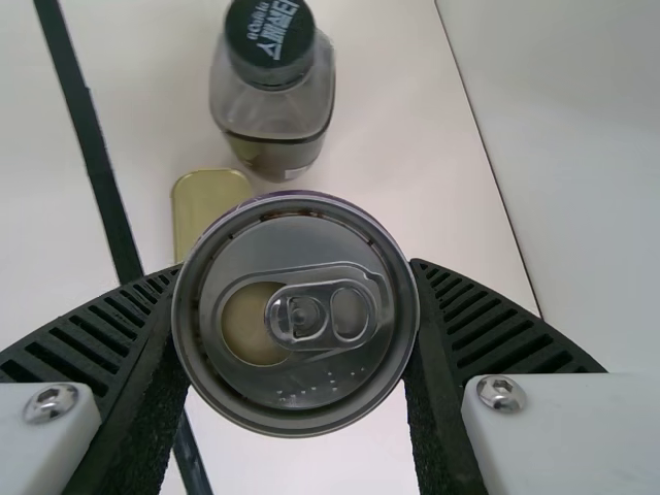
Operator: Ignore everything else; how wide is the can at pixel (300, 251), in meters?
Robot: 0.055 meters
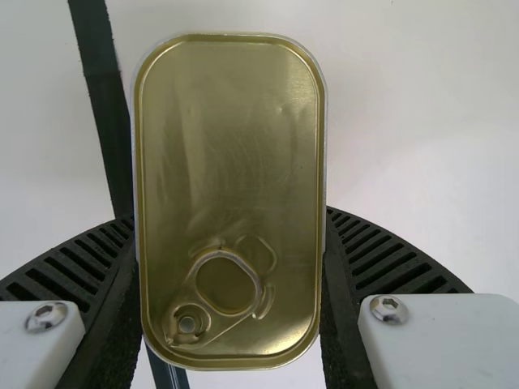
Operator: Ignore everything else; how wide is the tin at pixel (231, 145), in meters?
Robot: 0.053 meters
